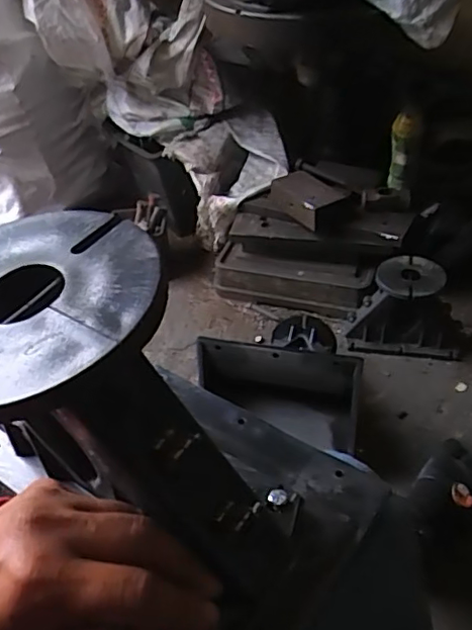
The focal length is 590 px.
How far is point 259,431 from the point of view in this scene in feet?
1.460

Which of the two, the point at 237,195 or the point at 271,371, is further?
the point at 237,195

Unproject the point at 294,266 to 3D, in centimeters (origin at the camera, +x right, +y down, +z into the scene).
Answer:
(12.5, -10.3, 124.7)

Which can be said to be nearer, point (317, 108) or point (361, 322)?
point (361, 322)

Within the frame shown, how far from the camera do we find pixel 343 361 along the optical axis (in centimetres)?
82.4

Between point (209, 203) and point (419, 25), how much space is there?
58.2 cm

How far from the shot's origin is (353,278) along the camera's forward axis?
47.60 inches

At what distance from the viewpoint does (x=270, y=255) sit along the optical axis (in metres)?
1.252

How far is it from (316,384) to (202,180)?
0.623 metres

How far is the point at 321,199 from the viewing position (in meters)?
1.160

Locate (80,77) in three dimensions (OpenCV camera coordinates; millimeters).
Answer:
(-395, -603, 1504)

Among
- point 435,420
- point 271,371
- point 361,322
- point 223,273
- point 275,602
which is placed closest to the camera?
point 275,602

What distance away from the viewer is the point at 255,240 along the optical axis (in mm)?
1238

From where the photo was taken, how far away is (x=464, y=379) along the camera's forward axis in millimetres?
1067

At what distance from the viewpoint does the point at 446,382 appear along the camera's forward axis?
106.5 cm

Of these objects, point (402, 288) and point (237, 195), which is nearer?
point (402, 288)

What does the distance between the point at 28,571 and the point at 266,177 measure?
1.205m

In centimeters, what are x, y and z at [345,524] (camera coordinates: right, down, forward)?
(7.0, 13.4, 37.4)

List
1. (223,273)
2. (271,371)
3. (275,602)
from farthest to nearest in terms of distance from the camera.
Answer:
(223,273), (271,371), (275,602)

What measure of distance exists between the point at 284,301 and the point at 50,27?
71.4cm

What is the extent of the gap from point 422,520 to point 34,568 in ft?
2.284

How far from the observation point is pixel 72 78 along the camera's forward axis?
57.55 inches

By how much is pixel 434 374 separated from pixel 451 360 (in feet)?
0.158
